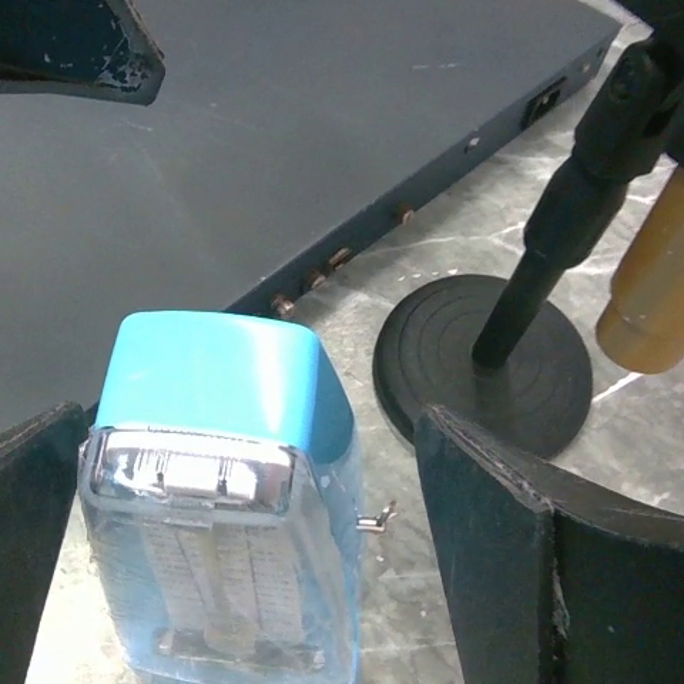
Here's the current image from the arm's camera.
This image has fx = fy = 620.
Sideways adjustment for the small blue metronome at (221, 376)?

0.3 cm left

